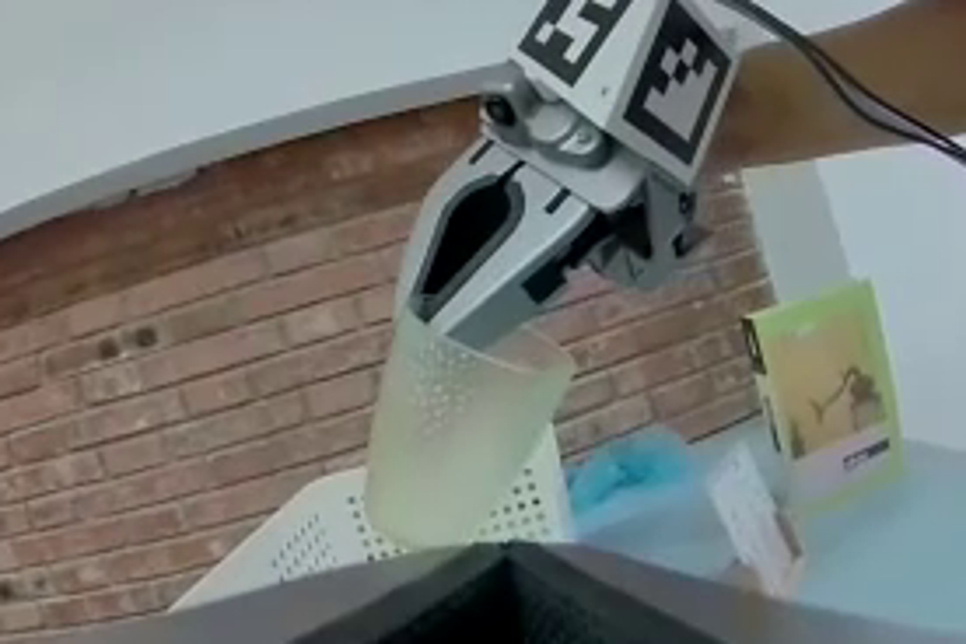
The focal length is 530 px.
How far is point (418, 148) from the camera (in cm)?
83.1
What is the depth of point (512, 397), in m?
0.220
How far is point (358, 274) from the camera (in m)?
0.804
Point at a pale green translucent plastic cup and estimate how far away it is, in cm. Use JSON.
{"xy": [460, 414], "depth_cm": 22.2}
